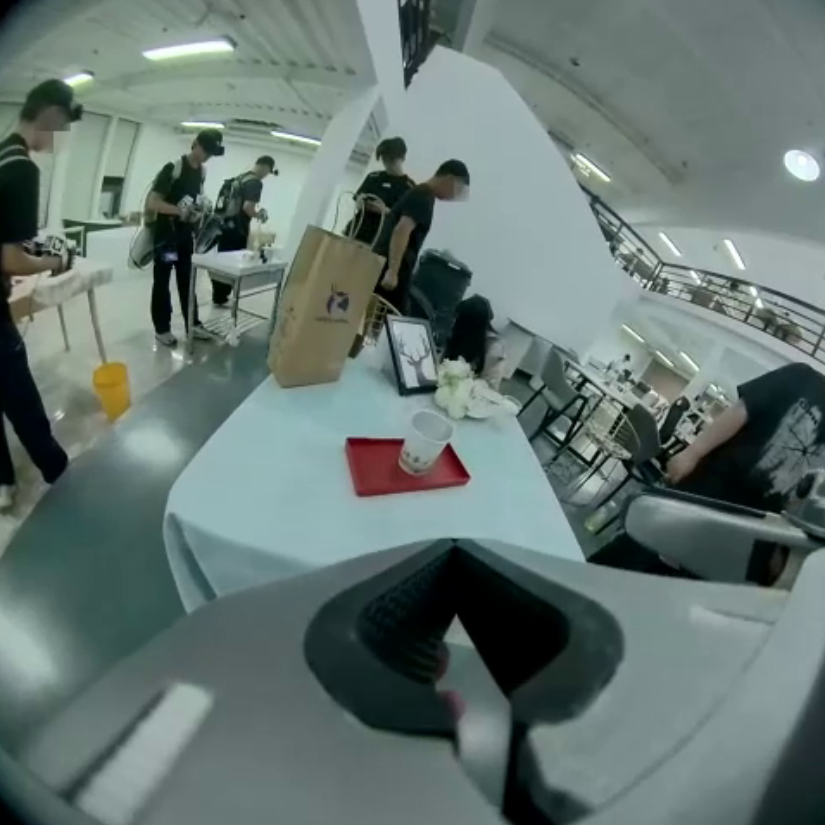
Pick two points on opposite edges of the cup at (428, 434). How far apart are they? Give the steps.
Real size ≈ 10.0 cm
Edge pixels: (416, 472), (436, 411)
Apparent size = √((436 − 416)² + (472 − 411)²) = 64 px
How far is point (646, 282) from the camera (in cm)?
428.8
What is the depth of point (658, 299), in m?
3.908
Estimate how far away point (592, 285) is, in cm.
318.2
